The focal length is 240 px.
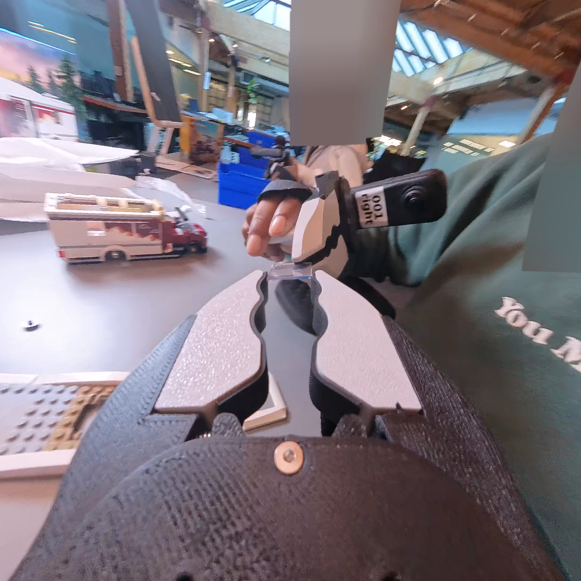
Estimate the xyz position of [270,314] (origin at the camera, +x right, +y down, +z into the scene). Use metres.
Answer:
(-0.027, 0.032, 0.321)

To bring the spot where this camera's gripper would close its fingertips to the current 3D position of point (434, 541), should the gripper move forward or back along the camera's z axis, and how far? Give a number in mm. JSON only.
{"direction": "back", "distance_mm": 105}

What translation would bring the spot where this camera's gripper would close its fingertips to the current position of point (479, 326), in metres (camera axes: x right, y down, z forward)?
(0.166, 0.040, 0.070)

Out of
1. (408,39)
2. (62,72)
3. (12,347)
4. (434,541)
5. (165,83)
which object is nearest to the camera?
(434,541)

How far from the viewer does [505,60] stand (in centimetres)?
382.4

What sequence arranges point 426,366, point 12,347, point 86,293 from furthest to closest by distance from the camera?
1. point 86,293
2. point 12,347
3. point 426,366

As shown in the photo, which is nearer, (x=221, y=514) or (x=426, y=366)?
(x=221, y=514)

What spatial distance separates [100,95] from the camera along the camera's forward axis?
2.880m

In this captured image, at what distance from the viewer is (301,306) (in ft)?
1.063

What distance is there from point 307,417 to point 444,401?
17.4cm

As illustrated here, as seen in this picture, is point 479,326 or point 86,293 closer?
point 479,326

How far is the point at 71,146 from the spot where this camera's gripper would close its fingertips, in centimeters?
45.6

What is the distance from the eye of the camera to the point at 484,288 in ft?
0.737

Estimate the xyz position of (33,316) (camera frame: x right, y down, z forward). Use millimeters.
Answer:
(-244, 24, 232)

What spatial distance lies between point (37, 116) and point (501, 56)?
6036 mm

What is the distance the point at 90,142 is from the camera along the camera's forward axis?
0.528 metres

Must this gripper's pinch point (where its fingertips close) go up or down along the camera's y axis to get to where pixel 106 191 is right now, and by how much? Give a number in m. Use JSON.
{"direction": "up", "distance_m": 0.172}

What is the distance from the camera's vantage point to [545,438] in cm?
15.2

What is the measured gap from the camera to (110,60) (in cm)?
433.9

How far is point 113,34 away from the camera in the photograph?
12.604 ft

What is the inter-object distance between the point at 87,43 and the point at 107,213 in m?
6.603

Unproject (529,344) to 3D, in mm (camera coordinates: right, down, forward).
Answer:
(173, 39, 177)

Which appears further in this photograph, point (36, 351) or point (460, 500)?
point (36, 351)

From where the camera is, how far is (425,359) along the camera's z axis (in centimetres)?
7.7

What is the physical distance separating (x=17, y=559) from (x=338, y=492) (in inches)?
7.26

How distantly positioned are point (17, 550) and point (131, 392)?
14.7cm

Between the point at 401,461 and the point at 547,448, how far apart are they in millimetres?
180
